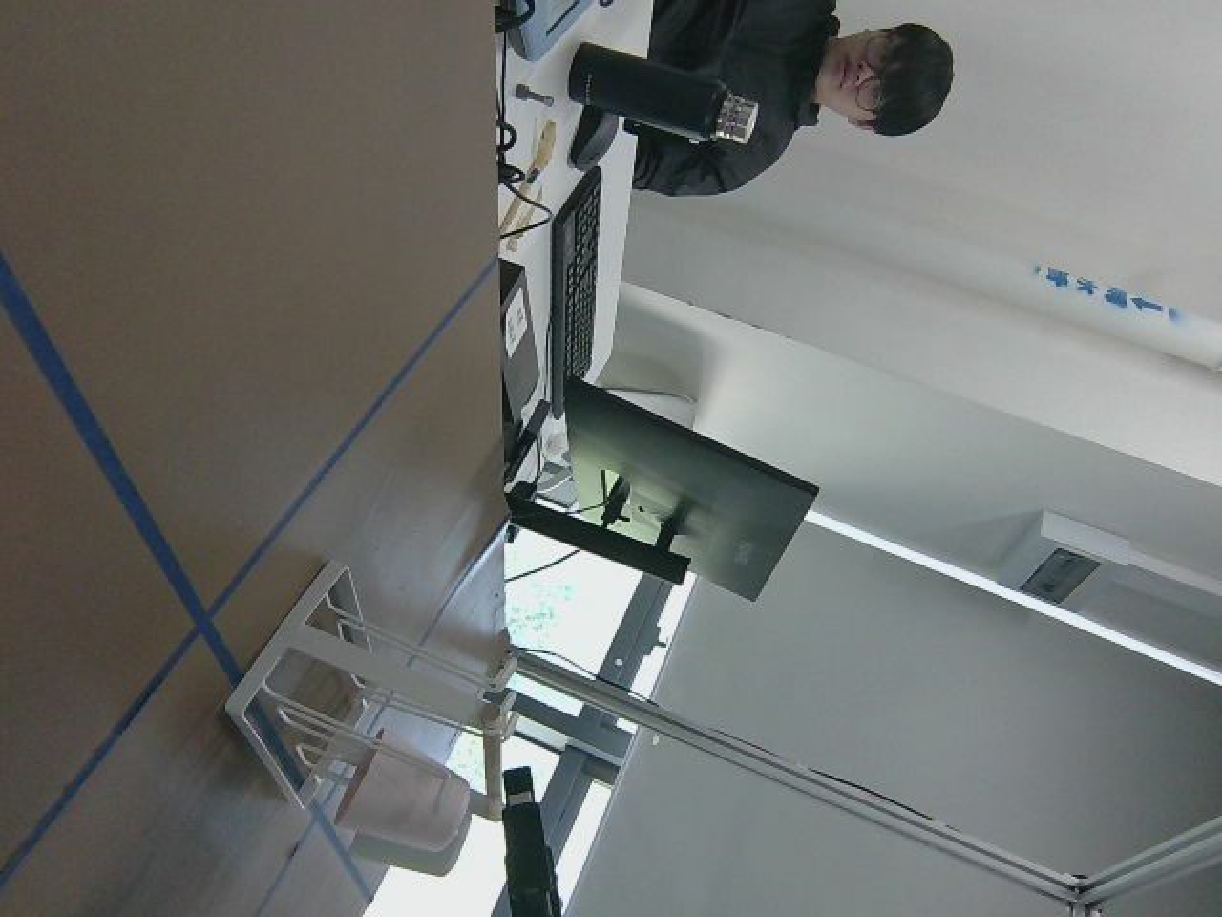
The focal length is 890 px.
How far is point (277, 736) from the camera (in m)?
0.703
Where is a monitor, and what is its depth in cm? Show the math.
Pixel: (701, 501)
Endpoints: (569, 443), (787, 545)
Apparent size = √((787 - 569)² + (545 - 443)²) = 241 px
Real size ≈ 31.3 cm
Depth = focal length × real size / apparent size = 890 × 31.3 / 241 = 115.6 cm
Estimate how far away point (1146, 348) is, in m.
2.375
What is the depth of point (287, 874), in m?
0.837
